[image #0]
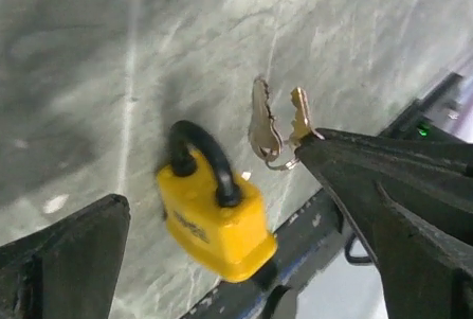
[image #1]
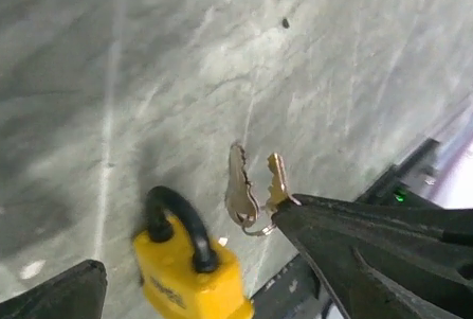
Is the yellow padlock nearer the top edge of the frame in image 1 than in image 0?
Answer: No
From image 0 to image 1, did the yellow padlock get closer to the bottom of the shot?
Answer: Yes
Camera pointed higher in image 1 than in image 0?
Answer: Yes
